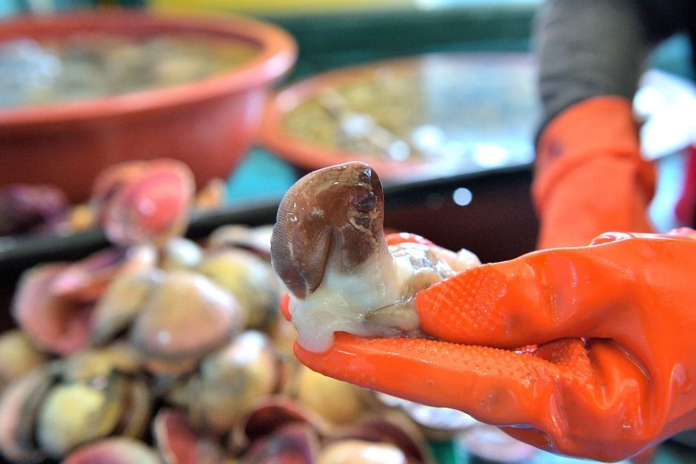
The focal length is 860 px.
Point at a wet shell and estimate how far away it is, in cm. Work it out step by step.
Pixel: (185, 318)
Opposite edges: (130, 339), (234, 300)
Span in the image = √((234 − 130)² + (339 − 300)²) = 111 px
Real span ≈ 7.4 cm
Depth = focal length × real span / span in the image = 860 × 7.4 / 111 = 57.3 cm
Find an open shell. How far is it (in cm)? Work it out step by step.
Pixel: (101, 271)
Opposite edges: (51, 291), (155, 249)
Span in the image = √((155 − 51)² + (291 − 249)²) = 112 px
Real span ≈ 8.3 cm
Depth = focal length × real span / span in the image = 860 × 8.3 / 112 = 63.7 cm
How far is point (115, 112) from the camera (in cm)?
72.4
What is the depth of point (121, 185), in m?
0.691
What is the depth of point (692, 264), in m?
0.366
